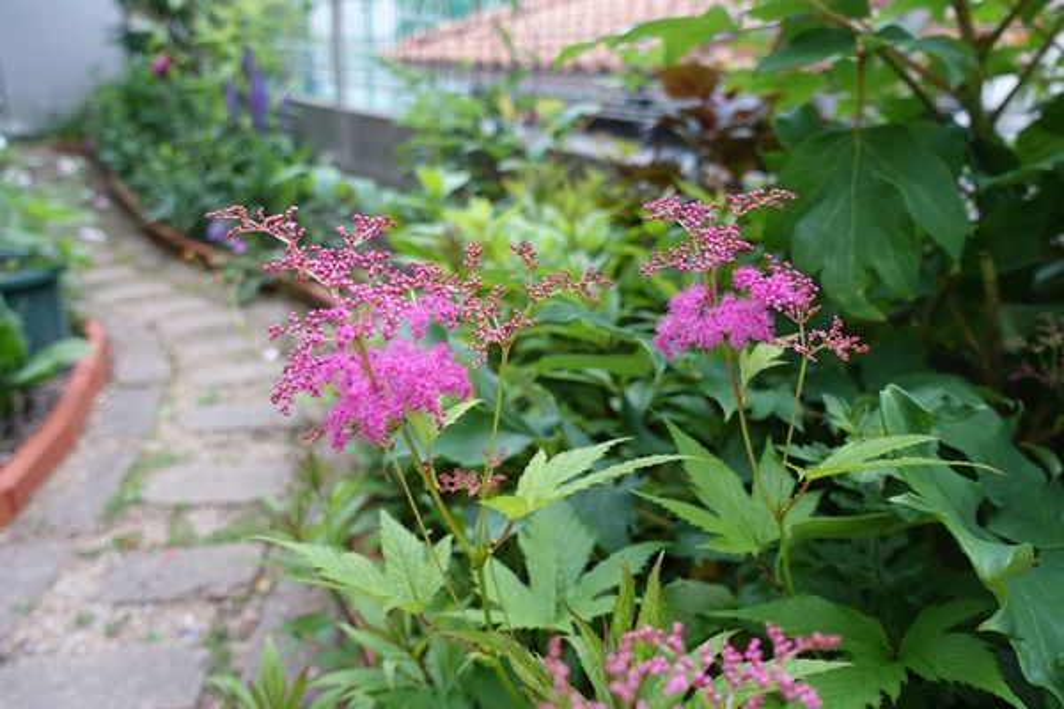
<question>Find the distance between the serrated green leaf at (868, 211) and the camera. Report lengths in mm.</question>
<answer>about 800 mm</answer>
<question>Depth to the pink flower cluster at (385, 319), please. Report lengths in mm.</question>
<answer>about 582 mm</answer>
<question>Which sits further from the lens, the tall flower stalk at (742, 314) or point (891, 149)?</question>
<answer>point (891, 149)</answer>
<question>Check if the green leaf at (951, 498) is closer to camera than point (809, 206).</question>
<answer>yep</answer>
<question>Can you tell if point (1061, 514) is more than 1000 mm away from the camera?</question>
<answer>nope</answer>
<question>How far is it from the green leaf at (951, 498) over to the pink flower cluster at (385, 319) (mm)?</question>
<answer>about 298 mm</answer>
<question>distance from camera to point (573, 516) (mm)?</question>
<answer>about 781 mm</answer>
